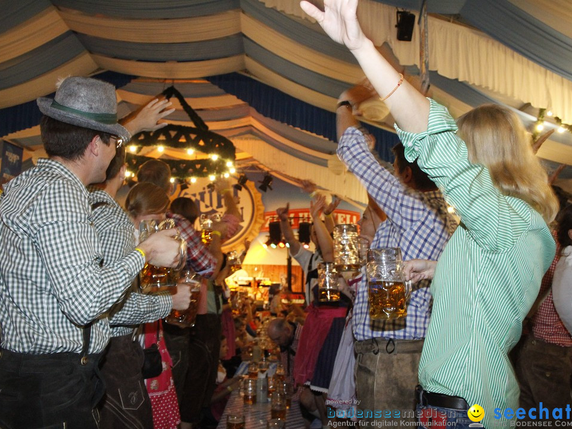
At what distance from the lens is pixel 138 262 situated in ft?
4.42

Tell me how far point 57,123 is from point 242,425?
2279mm

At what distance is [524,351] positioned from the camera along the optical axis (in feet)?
9.74

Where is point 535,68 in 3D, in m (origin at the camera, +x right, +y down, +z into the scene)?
(1.93, -1.13, 3.97)

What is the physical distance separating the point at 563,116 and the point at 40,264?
3972 millimetres

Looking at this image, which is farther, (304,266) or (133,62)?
(133,62)

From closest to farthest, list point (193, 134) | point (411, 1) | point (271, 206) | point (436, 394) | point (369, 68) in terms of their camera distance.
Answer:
1. point (369, 68)
2. point (436, 394)
3. point (411, 1)
4. point (193, 134)
5. point (271, 206)

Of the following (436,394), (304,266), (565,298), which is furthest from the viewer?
(304,266)

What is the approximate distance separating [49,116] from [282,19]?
3.26 metres

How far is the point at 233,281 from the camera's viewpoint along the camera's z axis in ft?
43.5

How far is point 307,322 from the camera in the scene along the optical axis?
3962mm

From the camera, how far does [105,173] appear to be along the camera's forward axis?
61.2 inches

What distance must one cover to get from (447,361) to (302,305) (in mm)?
7796

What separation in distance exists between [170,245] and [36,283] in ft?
1.15

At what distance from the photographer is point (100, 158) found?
4.90ft

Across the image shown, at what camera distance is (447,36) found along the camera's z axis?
12.1ft

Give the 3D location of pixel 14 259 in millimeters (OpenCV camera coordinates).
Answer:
(-686, 114, 1296)

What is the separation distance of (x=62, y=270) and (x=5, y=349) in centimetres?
29

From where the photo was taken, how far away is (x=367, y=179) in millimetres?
1747

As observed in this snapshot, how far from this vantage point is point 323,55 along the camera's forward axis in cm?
454

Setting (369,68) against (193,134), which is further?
(193,134)

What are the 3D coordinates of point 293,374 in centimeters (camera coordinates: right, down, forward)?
(6, 139, 446)

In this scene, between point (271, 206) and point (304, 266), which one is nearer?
point (304, 266)
